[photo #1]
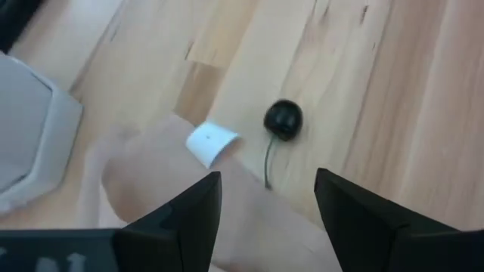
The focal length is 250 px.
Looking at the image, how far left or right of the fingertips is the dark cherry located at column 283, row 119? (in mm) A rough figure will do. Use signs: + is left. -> -14
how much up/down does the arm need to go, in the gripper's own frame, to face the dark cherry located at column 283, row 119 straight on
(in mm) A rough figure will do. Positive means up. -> 15
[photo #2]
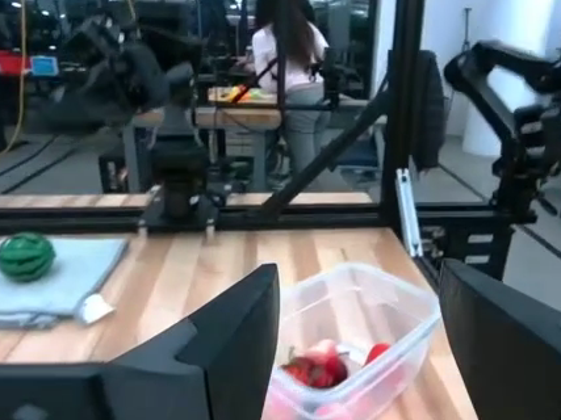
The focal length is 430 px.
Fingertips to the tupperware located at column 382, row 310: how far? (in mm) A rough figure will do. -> 341
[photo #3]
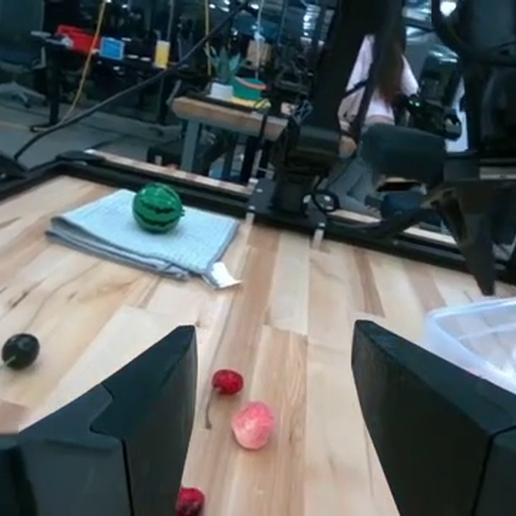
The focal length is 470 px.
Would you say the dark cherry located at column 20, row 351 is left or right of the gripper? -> left
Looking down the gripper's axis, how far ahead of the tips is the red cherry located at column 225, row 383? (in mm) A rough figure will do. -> 194
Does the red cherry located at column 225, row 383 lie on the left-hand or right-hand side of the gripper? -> left
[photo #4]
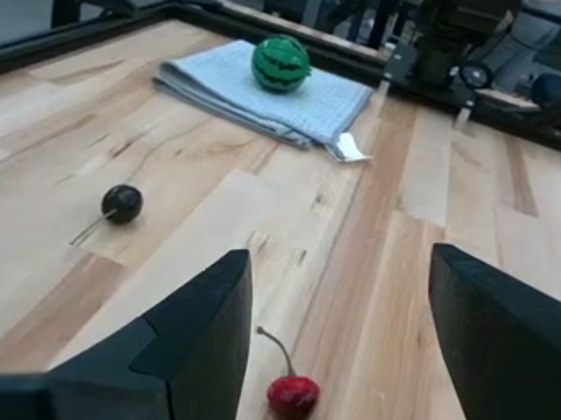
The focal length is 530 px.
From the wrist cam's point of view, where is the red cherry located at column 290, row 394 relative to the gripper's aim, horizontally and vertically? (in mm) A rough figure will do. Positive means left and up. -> [10, -119]
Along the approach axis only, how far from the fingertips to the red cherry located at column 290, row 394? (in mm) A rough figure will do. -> 96
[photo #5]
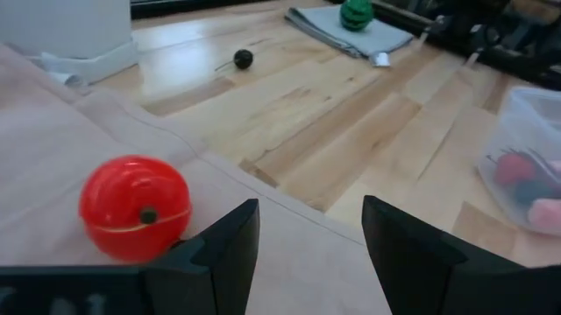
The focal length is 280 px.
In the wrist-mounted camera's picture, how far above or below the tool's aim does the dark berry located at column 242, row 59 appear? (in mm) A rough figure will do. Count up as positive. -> 53
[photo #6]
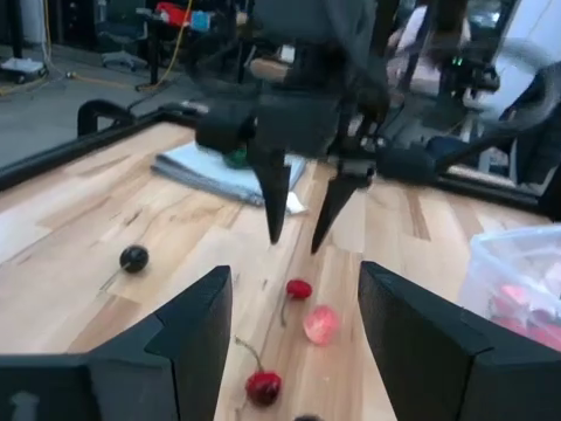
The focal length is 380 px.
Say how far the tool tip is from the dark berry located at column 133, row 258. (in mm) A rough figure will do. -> 249
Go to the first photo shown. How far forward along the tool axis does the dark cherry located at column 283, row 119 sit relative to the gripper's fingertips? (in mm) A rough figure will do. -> 50
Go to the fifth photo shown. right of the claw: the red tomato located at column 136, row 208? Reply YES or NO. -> NO
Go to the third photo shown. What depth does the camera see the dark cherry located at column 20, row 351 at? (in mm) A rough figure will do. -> 319
